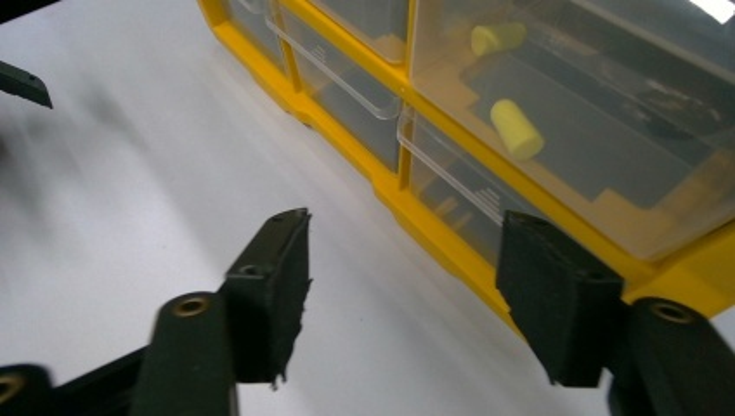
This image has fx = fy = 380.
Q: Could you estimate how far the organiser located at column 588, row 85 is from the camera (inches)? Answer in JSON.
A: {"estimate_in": 4.1}
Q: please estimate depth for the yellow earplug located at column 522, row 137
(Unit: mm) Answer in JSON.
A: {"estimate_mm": 129}
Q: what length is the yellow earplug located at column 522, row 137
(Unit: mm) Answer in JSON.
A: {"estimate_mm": 23}
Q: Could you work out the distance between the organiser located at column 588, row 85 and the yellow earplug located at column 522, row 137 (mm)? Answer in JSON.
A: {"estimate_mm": 29}
